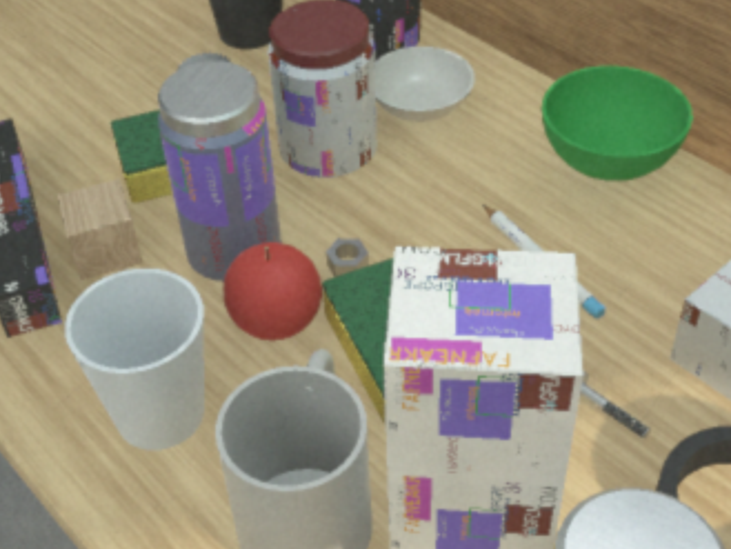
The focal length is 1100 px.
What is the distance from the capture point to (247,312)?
0.68 meters

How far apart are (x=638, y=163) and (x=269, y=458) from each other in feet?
1.09

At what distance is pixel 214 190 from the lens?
0.68m

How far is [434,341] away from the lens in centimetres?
43.9

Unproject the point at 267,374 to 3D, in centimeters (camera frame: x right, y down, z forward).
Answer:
(-5.1, 5.2, 57.4)

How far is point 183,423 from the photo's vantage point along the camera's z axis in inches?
25.48

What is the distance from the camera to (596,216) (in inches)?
30.90

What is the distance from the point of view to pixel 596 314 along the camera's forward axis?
0.71m

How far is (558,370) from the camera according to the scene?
0.43 meters

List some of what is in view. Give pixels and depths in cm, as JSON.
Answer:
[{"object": "bowl", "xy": [423, 83], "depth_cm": 89.2}, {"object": "jar", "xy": [323, 87], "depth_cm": 75.5}, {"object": "cube", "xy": [101, 230], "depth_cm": 73.2}]

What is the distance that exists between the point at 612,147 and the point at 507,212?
0.342 ft

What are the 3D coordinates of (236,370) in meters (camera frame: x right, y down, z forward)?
(-0.082, 0.061, 0.699)

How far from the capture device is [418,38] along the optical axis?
36.51 inches
